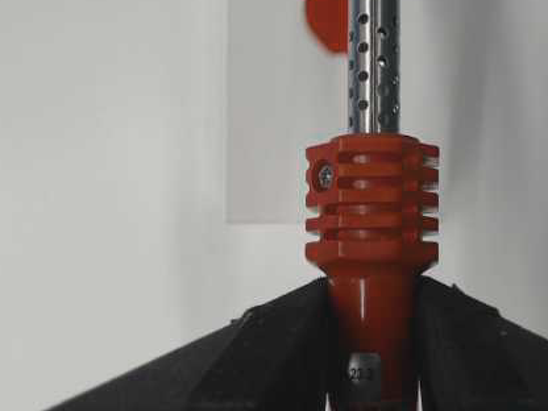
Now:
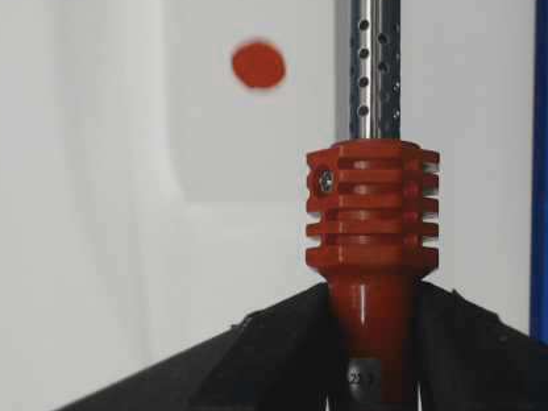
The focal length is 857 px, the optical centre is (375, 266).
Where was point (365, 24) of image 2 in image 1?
moved
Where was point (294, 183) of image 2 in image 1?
hidden
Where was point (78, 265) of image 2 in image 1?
[86, 306]
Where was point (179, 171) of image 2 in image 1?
[231, 182]
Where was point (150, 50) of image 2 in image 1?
[197, 6]
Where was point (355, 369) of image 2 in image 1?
moved
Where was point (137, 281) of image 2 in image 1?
[167, 330]
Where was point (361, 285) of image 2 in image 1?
moved
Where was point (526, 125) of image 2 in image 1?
out of view
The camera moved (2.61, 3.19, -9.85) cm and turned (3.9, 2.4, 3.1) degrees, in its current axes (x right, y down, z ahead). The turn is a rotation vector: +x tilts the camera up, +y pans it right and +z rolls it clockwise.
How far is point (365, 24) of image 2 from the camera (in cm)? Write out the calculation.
Same point in image 1: it moved, so can't triangulate
Estimated depth ≈ 15.4 cm
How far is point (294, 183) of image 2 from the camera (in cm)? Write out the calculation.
Same point in image 1: hidden, so can't triangulate
Estimated depth ≈ 33.8 cm
